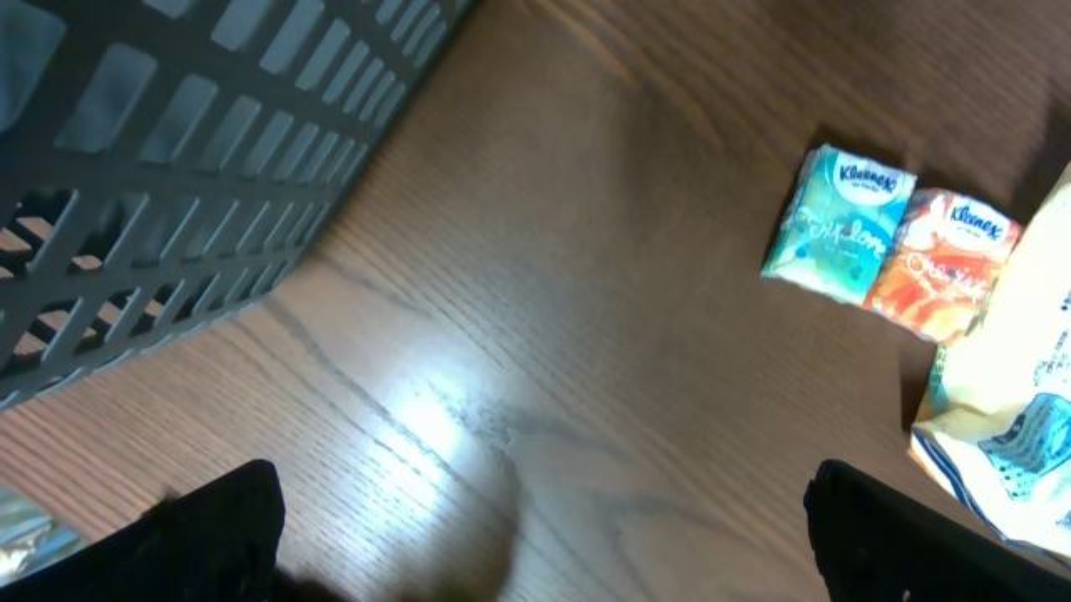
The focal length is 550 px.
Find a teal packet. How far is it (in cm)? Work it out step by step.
Position in the image: (854, 193)
Opposite edges: (814, 290), (865, 159)
Apparent size = sqrt((865 - 814)**2 + (290 - 159)**2) = 141 px
Physical size ~ 7.3 cm
Depth = focal length * physical size / apparent size = 550 * 7.3 / 141 = 28.5 cm
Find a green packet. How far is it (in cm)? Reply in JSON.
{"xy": [39, 542], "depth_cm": 36.7}
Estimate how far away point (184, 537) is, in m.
0.071
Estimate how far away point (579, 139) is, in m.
0.317
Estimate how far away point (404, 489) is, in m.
0.346
